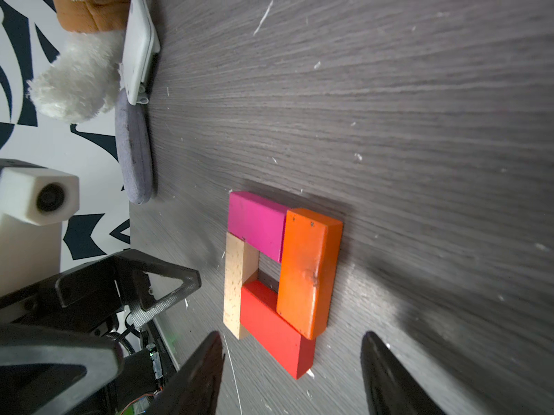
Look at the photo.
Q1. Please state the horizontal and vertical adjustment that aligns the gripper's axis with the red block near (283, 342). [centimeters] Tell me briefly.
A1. Shift 0.8 cm to the left and 4.0 cm down.

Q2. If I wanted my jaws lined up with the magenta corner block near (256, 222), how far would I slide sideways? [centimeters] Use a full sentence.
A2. I need to move sideways to line up with the magenta corner block near (256, 222), and the move is 2.7 cm to the left.

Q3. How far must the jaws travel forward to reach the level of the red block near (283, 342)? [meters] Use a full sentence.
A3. Along where the gripper points, the separation between its tips and the red block near (283, 342) is 0.028 m.

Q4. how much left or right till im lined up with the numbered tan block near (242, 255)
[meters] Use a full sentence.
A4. The side-to-side move that centers the gripper on the numbered tan block near (242, 255) is 0.039 m to the left.

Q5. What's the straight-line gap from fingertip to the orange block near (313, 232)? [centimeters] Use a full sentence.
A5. The Euclidean distance from the gripper fingertips to the orange block near (313, 232) is 4.5 cm.

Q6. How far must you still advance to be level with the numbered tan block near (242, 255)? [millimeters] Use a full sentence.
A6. The remaining forward travel before the fingers are even with the numbered tan block near (242, 255) is 71 mm.

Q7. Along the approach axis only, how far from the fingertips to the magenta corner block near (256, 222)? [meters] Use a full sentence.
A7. In the gripper's forward direction, the gap from the tips to the magenta corner block near (256, 222) measures 0.067 m.

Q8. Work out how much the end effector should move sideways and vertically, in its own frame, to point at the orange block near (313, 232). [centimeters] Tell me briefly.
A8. Shift 0.8 cm to the right and 2.7 cm up.

